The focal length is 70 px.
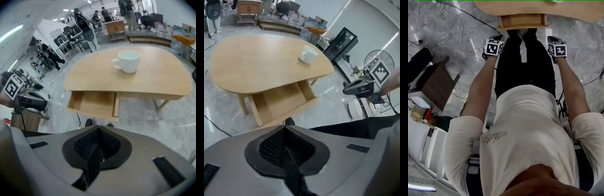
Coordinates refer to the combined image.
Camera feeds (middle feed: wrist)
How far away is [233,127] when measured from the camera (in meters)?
0.425

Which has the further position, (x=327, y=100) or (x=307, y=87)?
(x=327, y=100)

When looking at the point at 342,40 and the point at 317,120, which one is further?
the point at 342,40

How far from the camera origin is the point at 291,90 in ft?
1.446

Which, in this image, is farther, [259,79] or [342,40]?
[342,40]

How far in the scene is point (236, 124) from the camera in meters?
0.450

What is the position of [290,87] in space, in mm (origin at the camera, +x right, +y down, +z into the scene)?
(-74, -69, 443)

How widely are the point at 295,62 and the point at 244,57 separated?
0.969 feet

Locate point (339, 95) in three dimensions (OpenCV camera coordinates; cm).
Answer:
(87.6, -3.9, 158.4)

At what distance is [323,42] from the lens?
7.386 ft

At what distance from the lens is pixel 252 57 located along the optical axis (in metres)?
0.252

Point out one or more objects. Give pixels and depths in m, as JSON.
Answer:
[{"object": "white cup", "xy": [308, 55], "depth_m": 0.387}]

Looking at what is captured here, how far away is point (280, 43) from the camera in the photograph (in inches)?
16.35

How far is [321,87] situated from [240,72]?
4.247 ft

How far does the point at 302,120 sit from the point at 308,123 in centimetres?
9.1

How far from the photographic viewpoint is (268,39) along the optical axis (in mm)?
370

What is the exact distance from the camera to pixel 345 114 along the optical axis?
4.641ft

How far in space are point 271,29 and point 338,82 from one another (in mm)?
2540
